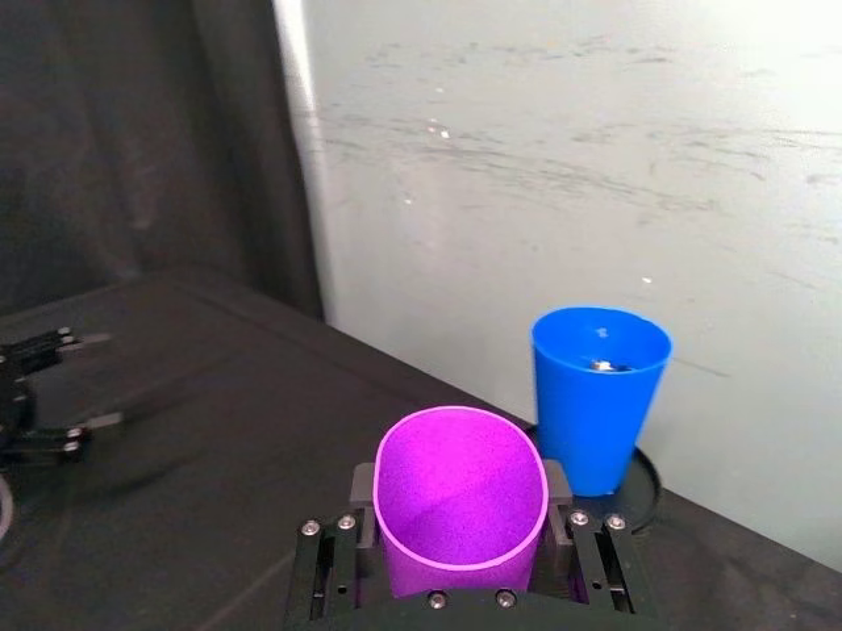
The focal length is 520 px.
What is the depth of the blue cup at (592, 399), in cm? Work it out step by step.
Actual size ≈ 5.2 cm
Endpoints: (534, 377), (644, 420)
Apparent size = √((644 - 534)² + (420 - 377)²) = 118 px
Depth = focal length · actual size / apparent size = 520 · 5.2 / 118 = 22.9 cm
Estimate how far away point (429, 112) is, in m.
0.749
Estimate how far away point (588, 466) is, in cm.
24.6
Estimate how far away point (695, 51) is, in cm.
48.5
